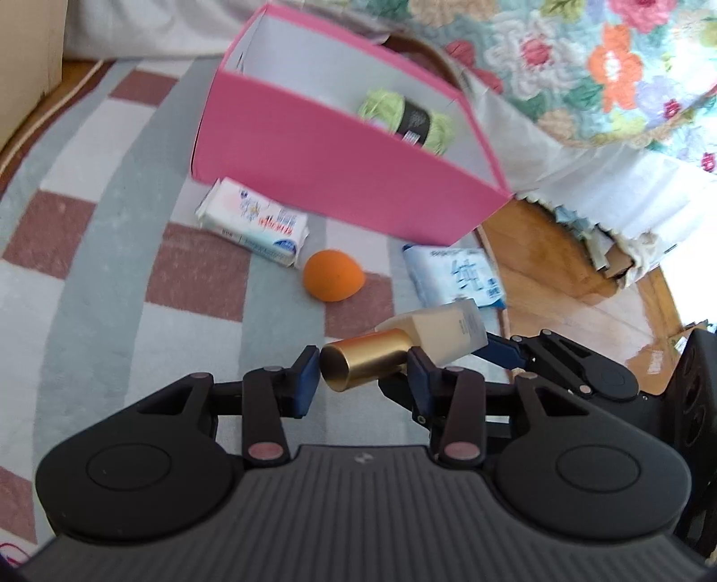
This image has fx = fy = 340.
From the image, the width of the orange makeup sponge at (332, 276) is estimated at 43mm.
The pink box at (282, 128) is at a depth of 218mm.
Between the gold cap at (352, 362) and the orange makeup sponge at (332, 276), the more distant from the lens is the orange makeup sponge.
